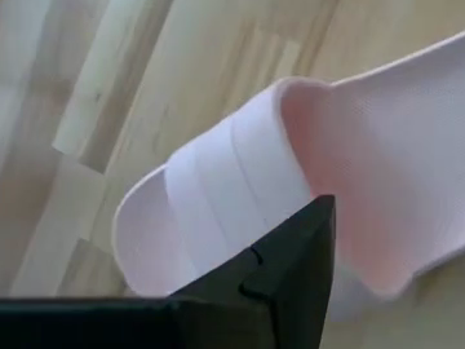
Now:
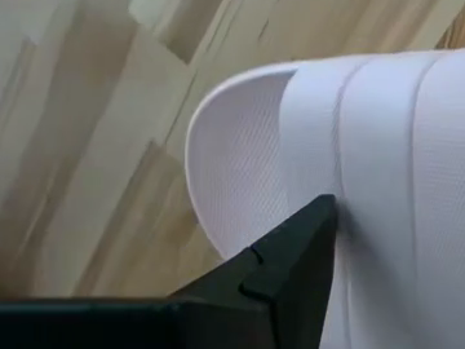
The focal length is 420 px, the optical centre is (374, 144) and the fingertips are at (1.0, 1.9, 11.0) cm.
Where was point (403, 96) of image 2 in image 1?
[229, 148]
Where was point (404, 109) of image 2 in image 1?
[233, 156]
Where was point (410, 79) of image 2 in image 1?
[227, 137]
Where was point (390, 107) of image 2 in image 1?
[227, 158]
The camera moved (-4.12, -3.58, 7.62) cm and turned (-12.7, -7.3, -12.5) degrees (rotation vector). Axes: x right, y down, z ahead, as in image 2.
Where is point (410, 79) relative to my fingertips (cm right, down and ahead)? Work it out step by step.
In image 1: (227, 137)
Lens distortion: small
With the camera's turn undone = (227, 137) rotated by (12.7, 7.3, 12.5) degrees = (296, 18)
Shift in x = 296 - 410 = -114 px
Pixels from centre = 296 - 374 = -78 px
Depth = (focal length * move right - pixels from centre * move ahead) / shift = (420 * (-4.12) - (-78) * 7.62) / (-114) = (-1730.4 - (-594.36)) / (-114) = -1136.04 / (-114) = 10.0 cm
Right of the camera = (x - centre x) * depth / focal length = (410 - 374) * 10.0 / 420 = 0.9 cm
Down from the camera = (y - centre y) * depth / focal length = (79 - 144) * 10.0 / 420 = -1.5 cm
Offset = (right, down, depth) - fingertips = (0.9, -1.5, 10.0) - (1.0, 1.9, 11.0) = (-0.1, -3.4, -1.0) cm
Is that point where the fingertips would close? no
